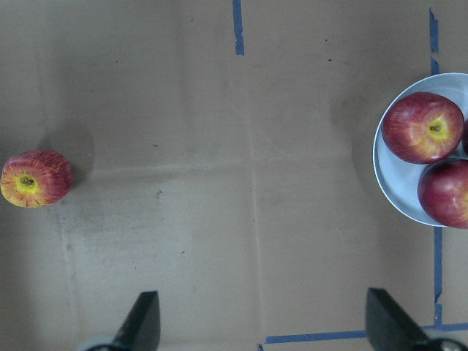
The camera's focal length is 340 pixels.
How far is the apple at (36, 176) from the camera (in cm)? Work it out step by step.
Actual span ≈ 6.2 cm
Endpoints: (36, 151), (36, 207)
Apparent span = 207 − 151 = 56 px
Depth = focal length × actual span / apparent span = 340 × 6.2 / 56 = 37.6 cm
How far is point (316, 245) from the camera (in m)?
0.434
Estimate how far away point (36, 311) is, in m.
0.447
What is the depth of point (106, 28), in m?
0.413
